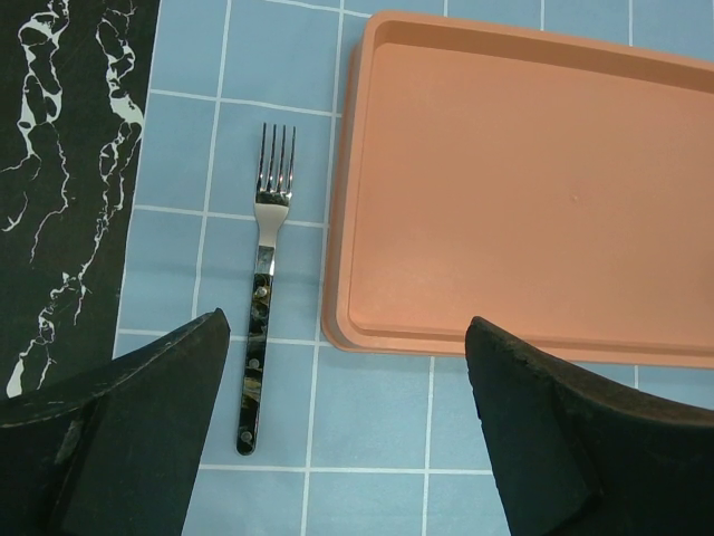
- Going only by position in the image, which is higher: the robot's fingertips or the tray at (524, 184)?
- The tray at (524, 184)
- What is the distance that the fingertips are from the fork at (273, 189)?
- 17.6cm
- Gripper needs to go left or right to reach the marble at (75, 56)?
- Left
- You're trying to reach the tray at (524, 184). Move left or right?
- Right
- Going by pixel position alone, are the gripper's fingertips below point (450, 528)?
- No
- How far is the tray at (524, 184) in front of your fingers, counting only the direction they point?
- 17.0cm
